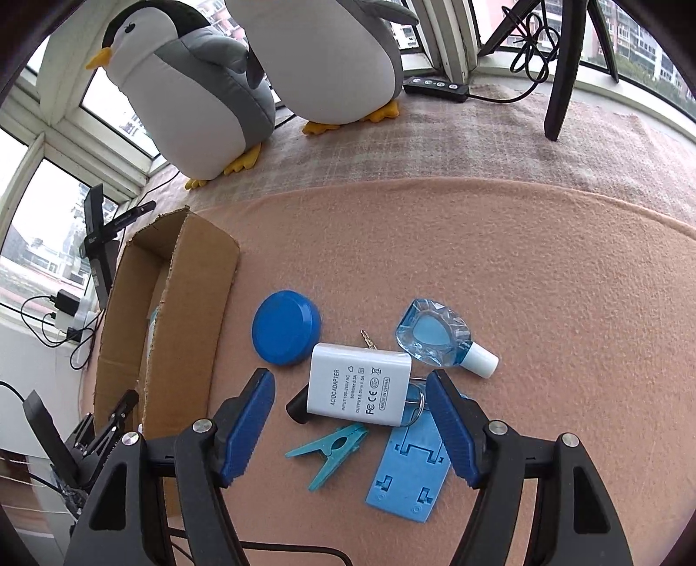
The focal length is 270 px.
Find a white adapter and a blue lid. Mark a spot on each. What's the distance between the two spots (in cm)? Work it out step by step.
White adapter: at (353, 384), depth ≈ 11.9 cm
Blue lid: at (286, 327), depth ≈ 16.6 cm
Gap in the image plane ≈ 4.7 cm
Depth gap = 16.6 − 11.9 = 4.7 cm
Distance = √(gap in the image plane² + depth gap²) = √(4.7² + 4.7²) = 6.6 cm
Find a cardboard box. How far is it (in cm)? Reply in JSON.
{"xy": [177, 268], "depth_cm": 15.8}
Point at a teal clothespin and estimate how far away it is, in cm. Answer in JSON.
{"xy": [339, 445], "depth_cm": 13.7}
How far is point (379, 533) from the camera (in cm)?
11.7
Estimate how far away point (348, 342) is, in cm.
16.2
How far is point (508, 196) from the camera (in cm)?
14.6
